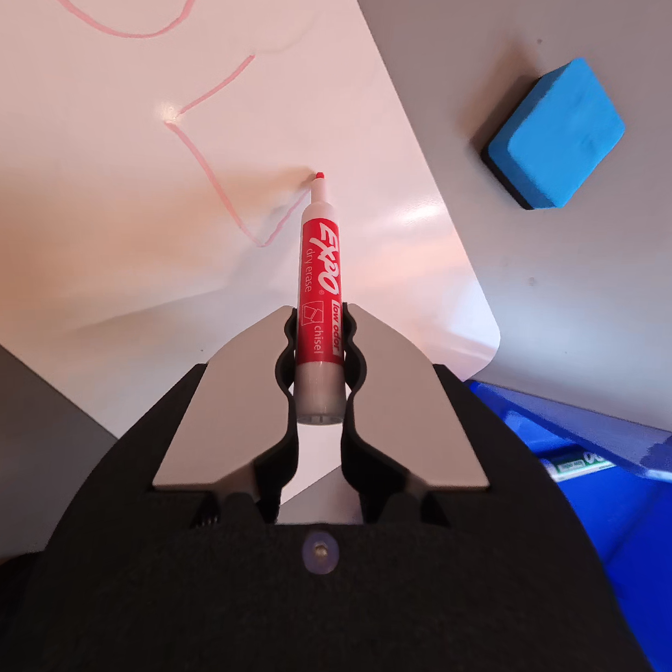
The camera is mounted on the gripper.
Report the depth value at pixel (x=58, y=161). 132 millimetres
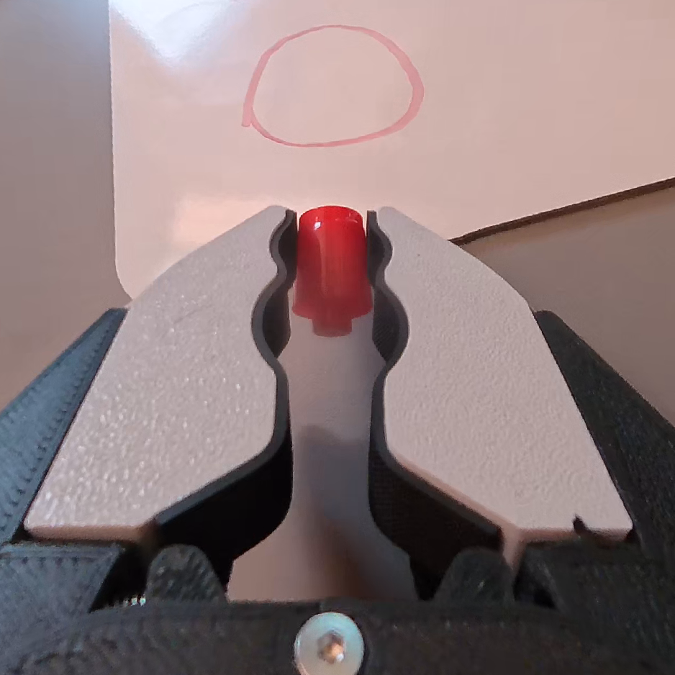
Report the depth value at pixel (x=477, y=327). 93 millimetres
